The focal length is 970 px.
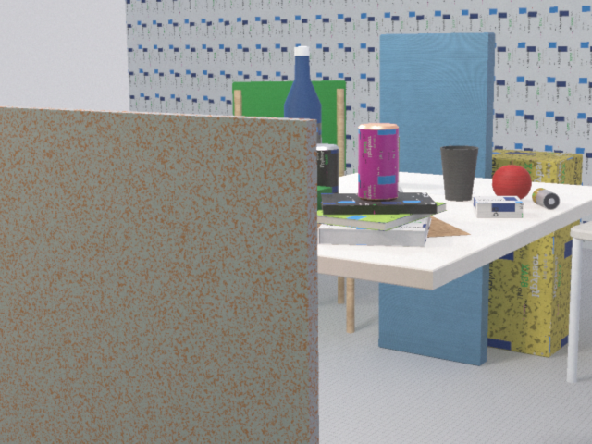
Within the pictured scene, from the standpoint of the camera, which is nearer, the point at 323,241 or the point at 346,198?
the point at 323,241

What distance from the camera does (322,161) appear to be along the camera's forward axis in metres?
1.768

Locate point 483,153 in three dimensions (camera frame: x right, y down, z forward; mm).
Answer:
(556, -205, 2890)

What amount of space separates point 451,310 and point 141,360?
1.931 meters

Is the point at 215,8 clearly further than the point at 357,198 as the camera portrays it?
Yes

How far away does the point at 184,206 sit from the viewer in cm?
114.7

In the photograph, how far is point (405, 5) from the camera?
16.992 ft

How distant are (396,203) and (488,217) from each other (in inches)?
9.54

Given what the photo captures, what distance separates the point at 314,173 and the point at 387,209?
0.512 metres

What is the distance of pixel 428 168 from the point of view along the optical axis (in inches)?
118.08

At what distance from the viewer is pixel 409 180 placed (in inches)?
86.29

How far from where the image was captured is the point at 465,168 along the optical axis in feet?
6.200

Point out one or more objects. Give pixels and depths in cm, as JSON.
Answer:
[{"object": "battery", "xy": [546, 198], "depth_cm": 179.6}, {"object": "cup", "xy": [459, 171], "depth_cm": 189.1}]

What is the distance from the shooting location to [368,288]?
397.4 cm

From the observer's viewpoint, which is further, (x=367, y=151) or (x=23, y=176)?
(x=367, y=151)

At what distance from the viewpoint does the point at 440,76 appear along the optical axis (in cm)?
292.7

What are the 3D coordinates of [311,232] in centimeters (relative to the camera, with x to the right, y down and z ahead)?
(1.7, 1.2, 106.0)

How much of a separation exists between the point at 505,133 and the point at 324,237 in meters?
3.542
